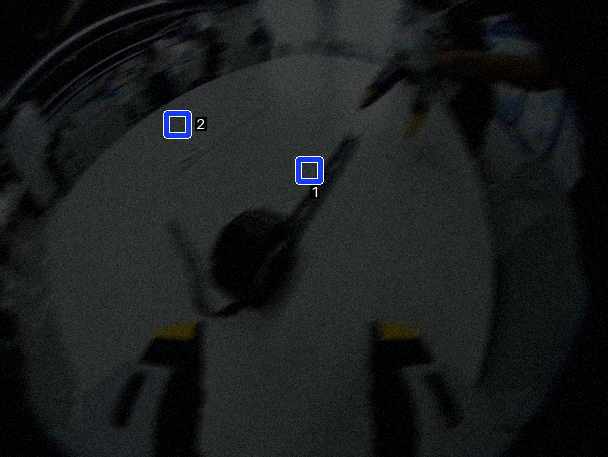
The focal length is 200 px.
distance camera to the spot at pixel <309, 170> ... 30.6 centimeters.
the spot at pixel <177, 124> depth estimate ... 46.3 centimeters.
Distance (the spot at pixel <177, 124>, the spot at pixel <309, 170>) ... 46.6 centimeters.
